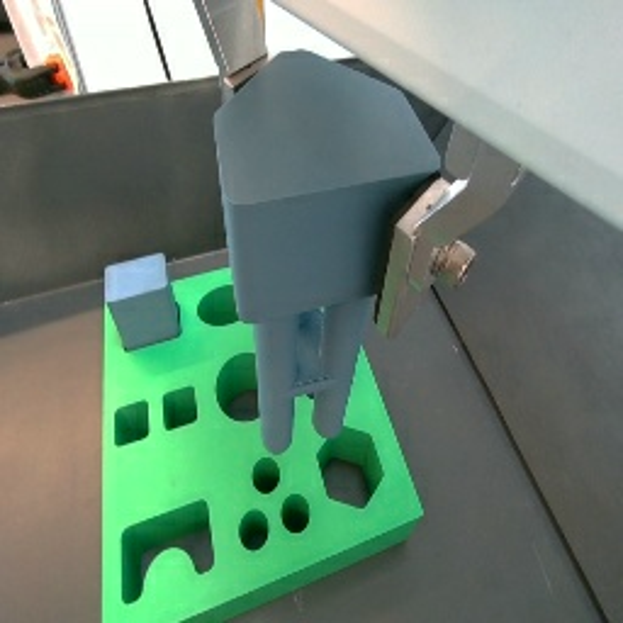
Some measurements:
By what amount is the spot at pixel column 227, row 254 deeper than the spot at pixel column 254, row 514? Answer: Around 0.186 metres.
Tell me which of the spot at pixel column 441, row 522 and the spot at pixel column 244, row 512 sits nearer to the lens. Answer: The spot at pixel column 244, row 512.
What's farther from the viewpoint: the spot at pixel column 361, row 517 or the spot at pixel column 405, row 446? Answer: The spot at pixel column 405, row 446.
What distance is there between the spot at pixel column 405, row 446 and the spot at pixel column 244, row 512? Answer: Around 0.166 metres.
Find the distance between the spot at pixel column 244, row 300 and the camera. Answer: Around 0.135 metres.
